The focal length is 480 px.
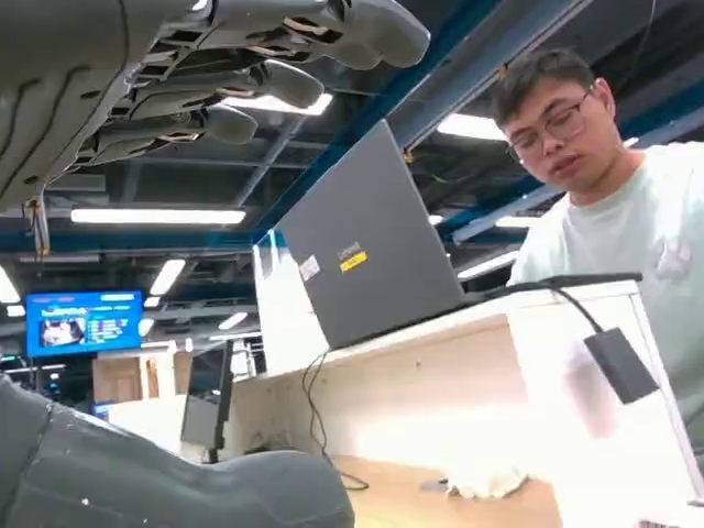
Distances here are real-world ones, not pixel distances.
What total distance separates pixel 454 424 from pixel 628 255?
423 millimetres

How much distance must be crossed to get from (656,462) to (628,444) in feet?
0.127

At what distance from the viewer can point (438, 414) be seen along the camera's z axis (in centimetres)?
95.4

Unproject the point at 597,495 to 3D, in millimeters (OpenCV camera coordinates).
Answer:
(240, 228, 485)

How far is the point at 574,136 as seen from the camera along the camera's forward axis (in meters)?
0.833

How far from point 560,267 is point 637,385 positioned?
529 millimetres

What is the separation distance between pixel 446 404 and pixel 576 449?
1.483 ft

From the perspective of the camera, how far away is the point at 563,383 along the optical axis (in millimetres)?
508

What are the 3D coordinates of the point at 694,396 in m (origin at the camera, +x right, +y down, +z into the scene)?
(0.518, 0.202, 0.765)

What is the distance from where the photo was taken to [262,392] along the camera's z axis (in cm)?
152.8

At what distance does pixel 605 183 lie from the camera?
2.893 ft

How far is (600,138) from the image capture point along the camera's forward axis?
83.6cm

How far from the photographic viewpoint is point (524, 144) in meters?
0.886

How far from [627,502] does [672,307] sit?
1.301 feet

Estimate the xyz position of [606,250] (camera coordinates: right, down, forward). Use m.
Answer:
(0.446, -0.024, 0.877)

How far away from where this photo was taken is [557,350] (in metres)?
0.515

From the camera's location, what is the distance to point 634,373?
0.482 meters
